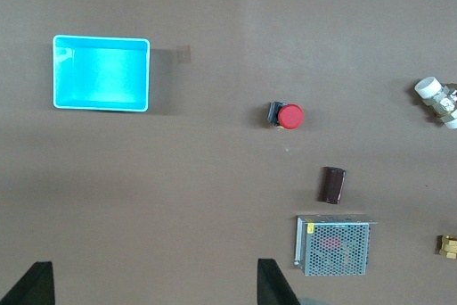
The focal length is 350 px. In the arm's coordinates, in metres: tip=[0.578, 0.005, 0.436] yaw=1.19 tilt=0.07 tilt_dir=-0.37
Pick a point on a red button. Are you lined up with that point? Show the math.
Red button: at (289, 116)
Going straight down, the gripper lands at: (173, 134)
Error right in the picture: about 0.179 m
Error up in the picture: about 0.035 m
Picture right, in the arm's axes = (cos(yaw), sin(yaw)) = (cos(1.19), sin(1.19)) = (0.372, 0.928)
Picture up, in the arm's axes = (-sin(yaw), cos(yaw)) = (-0.928, 0.372)
Move = error right * picture right + error up * picture up = 0.179 * (0.372, 0.928) + 0.035 * (-0.928, 0.372) = (0.034, 0.179) m
Target = tip + move = (0.578, 0.005) + (0.034, 0.179) = (0.612, 0.184) m
Length of the move = sqrt(0.034^2 + 0.179^2) = 0.182 m
Lined up (within 0.02 m)? 0.182 >= 0.02, so no
